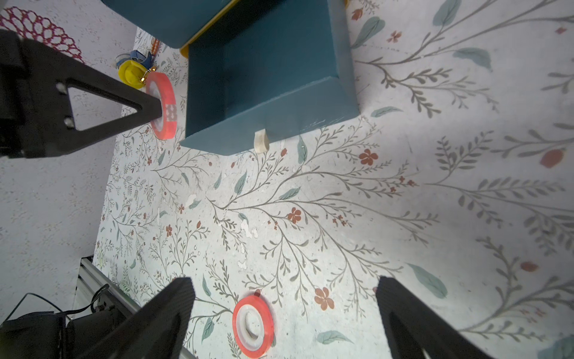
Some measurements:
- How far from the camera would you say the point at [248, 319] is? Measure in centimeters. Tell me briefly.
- In this image, the depth of the point at [248, 319] is roughly 22.5 centimeters.
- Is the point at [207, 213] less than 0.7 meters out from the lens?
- Yes.
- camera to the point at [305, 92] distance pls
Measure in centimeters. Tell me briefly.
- The point at [305, 92] has a depth from the camera of 15.0 centimeters.
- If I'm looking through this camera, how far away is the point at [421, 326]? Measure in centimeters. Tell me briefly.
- The point at [421, 326] lies at roughly 6.9 centimeters from the camera.
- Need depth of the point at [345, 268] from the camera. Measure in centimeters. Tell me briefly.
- The estimated depth of the point at [345, 268] from the camera is 17.6 centimeters.
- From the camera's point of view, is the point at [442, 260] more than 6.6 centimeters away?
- Yes.
